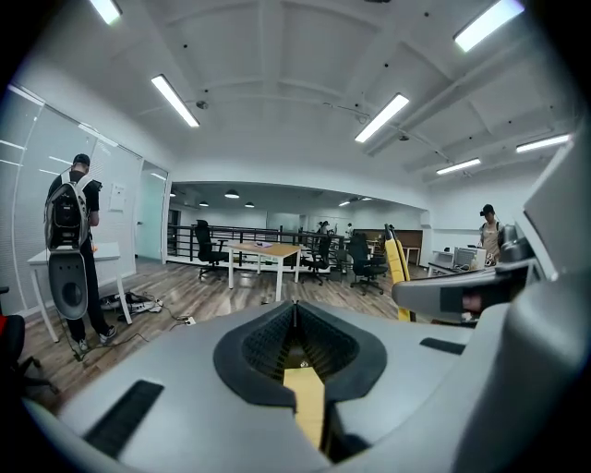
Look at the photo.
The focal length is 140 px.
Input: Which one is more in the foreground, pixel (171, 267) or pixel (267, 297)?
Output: Pixel (267, 297).
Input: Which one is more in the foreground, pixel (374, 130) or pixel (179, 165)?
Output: Pixel (374, 130).
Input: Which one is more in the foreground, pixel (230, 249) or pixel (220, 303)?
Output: Pixel (220, 303).
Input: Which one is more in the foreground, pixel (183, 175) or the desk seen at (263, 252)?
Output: The desk seen at (263, 252).
